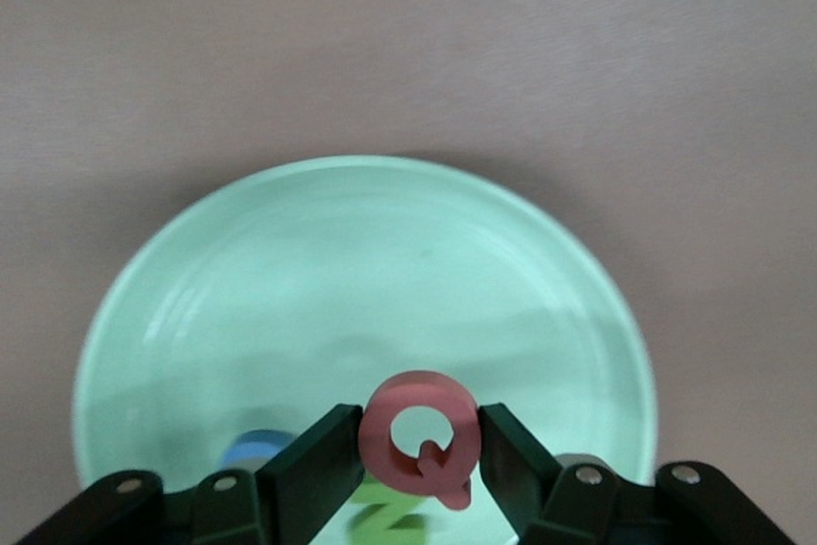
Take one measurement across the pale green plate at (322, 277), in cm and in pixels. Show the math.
Physical span ≈ 17.8 cm
Edge pixels: (93, 326), (630, 315)
Span in pixels = √((630 - 93)² + (326 - 315)²) = 537 px
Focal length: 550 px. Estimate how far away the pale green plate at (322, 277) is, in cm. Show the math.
Depth = focal length · physical span / span in pixels = 550 · 17.8 / 537 = 18.2 cm
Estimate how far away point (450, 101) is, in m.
0.195
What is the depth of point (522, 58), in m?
0.193
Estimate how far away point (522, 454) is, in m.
0.120
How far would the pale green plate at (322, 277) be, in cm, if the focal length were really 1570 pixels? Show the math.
Depth = focal length · physical span / span in pixels = 1570 · 17.8 / 537 = 52.0 cm
